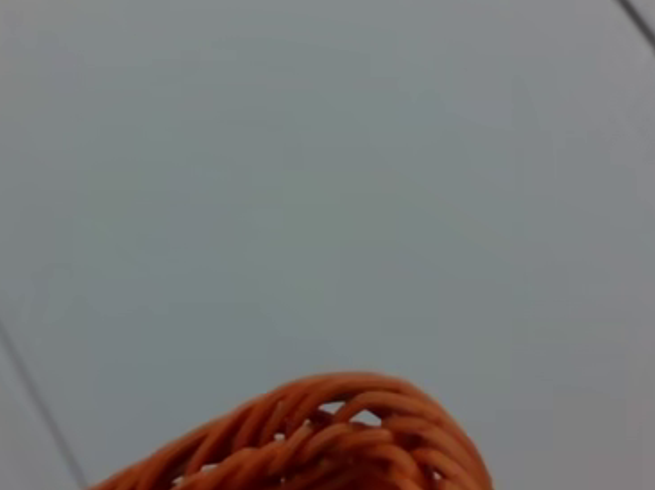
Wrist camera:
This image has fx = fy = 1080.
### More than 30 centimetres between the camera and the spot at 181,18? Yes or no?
yes

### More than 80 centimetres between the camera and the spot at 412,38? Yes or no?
no

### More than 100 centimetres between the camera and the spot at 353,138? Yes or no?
no

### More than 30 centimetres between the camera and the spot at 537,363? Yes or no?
yes

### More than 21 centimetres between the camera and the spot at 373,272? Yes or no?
yes

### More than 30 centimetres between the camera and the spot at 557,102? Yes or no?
yes

